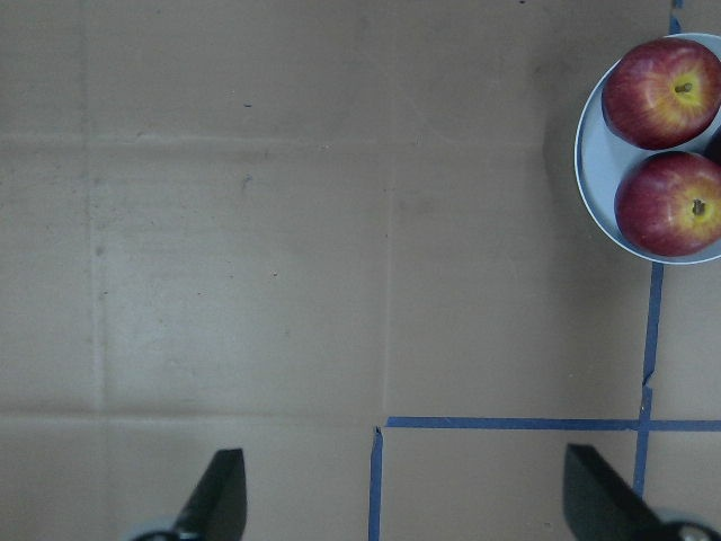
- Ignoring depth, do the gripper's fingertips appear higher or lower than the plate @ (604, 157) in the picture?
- Lower
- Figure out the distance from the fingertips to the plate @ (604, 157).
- About 36.0 cm
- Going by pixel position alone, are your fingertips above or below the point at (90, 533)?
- Above
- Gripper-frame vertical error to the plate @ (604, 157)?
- 12.6 cm up
